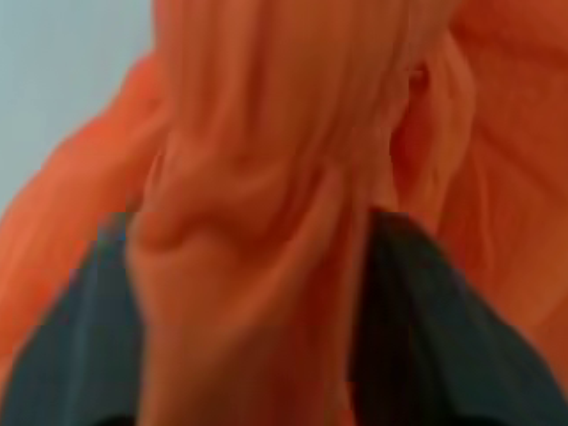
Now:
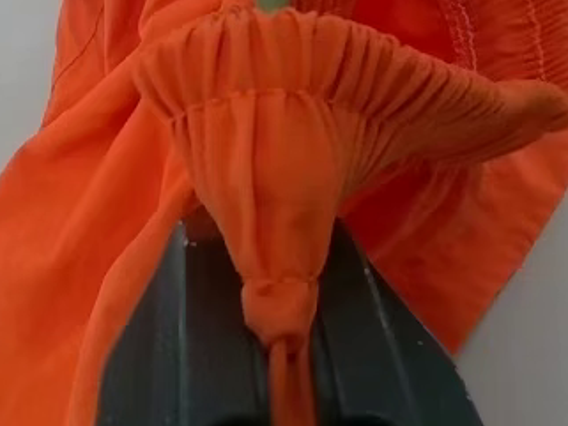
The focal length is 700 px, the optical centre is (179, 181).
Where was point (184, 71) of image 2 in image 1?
moved
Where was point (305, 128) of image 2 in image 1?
moved
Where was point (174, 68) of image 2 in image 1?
moved
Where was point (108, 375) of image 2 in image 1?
on the gripper
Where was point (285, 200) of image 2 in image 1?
moved
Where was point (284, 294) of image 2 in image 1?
moved
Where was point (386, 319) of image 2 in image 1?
on the gripper
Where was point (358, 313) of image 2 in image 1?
on the gripper
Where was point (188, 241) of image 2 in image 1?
on the gripper
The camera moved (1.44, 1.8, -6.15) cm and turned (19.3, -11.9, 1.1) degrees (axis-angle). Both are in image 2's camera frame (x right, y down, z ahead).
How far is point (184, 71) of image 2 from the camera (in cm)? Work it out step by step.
Match in image 1: it moved, so can't triangulate
Estimated depth ≈ 7.0 cm
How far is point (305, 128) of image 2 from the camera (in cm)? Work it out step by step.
Match in image 1: it moved, so can't triangulate
Estimated depth ≈ 6.6 cm
